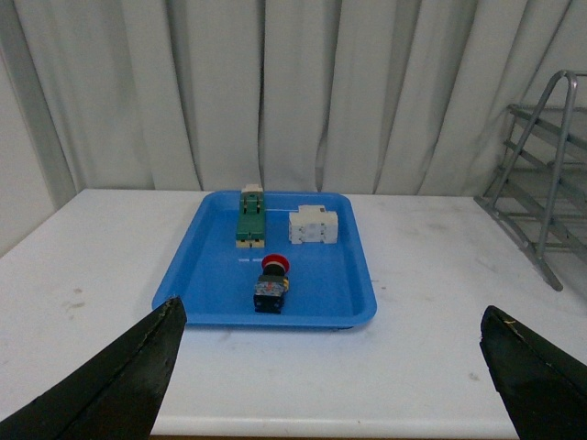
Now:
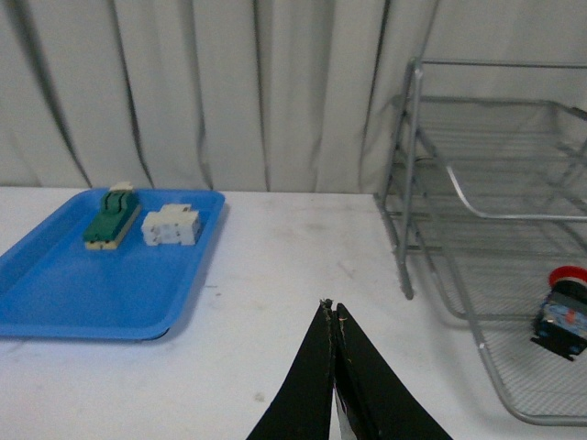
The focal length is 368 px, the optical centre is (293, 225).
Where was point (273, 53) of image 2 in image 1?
[267, 63]
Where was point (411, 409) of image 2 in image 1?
on the gripper
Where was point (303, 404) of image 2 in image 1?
on the gripper
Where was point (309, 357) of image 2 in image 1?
on the gripper
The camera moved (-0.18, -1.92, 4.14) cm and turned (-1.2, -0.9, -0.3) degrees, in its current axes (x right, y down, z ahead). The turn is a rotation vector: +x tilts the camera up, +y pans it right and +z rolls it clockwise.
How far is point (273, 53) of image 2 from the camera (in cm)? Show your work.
In image 1: (267, 63)
Lens distortion: small
Corrected for the turn = (267, 63) rotated by (1.2, 0.9, 0.3) degrees = (273, 54)
Parallax in y = 54 − 53 = 1 px, too small to triangulate
Depth ≈ 54.7 cm
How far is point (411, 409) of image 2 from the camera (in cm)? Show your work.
In image 1: it moves with the camera, so can't triangulate
Depth ≈ 6.4 cm
